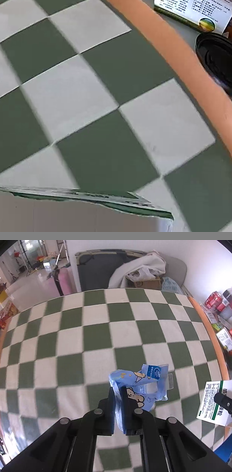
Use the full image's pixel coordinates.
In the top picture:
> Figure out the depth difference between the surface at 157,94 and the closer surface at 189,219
Approx. 0.047 m.
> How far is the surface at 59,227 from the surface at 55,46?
Approx. 0.239 m.
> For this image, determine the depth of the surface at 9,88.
Approx. 0.244 m.
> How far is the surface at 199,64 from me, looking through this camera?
Approx. 0.256 m.
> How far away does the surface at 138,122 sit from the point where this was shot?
Approx. 0.238 m.
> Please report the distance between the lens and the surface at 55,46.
Approx. 0.268 m.
